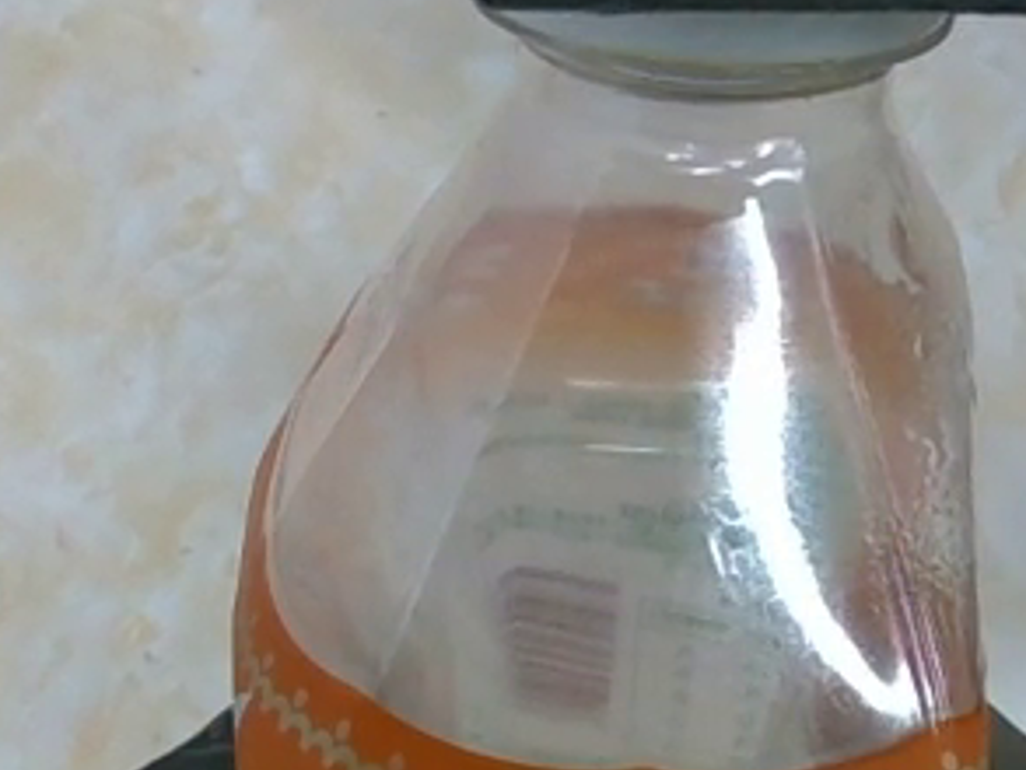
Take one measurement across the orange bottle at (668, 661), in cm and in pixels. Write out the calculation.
Actual size ≈ 4.9 cm
Opposite edges: (236, 661), (982, 661)
Apparent size = 982 - 236 = 746 px
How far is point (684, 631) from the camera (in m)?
0.092
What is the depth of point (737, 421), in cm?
9.4
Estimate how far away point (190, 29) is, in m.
0.428
